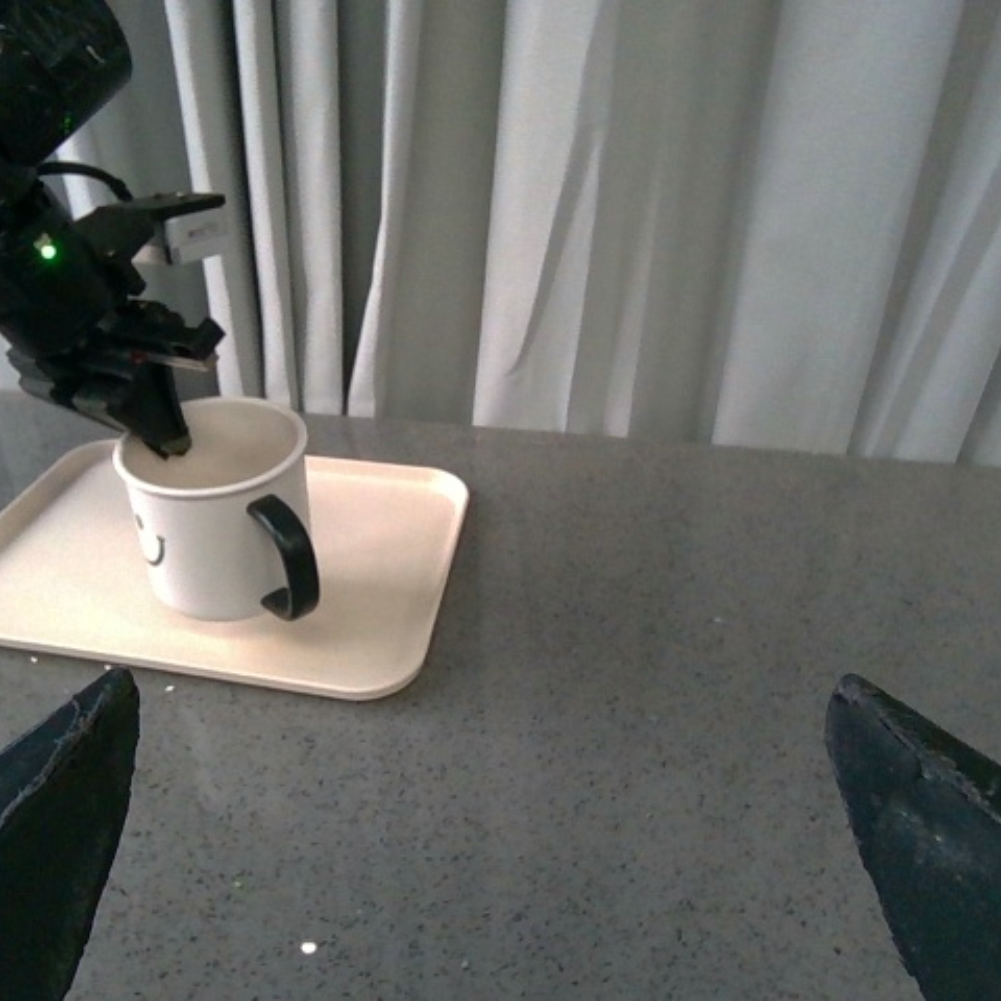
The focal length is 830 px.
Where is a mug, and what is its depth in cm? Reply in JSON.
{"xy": [217, 509], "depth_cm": 38.8}
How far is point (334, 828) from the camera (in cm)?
35.9
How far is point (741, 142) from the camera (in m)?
0.537
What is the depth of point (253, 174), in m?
0.591
